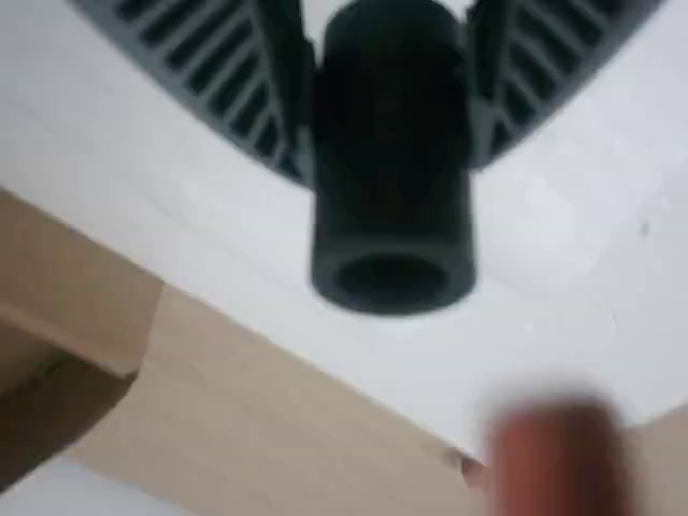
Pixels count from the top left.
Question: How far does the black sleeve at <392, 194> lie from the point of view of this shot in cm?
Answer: Roughly 10 cm.

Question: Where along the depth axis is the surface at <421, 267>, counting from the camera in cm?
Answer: Roughly 12 cm.

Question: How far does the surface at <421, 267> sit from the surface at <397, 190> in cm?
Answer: Roughly 2 cm.

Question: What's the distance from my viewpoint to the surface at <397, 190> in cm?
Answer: Roughly 10 cm.

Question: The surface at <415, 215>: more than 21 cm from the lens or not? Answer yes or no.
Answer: No.

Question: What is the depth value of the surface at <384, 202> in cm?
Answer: Roughly 10 cm.

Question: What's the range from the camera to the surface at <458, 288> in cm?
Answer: Roughly 11 cm.

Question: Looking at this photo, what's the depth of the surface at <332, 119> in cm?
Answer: Roughly 11 cm.

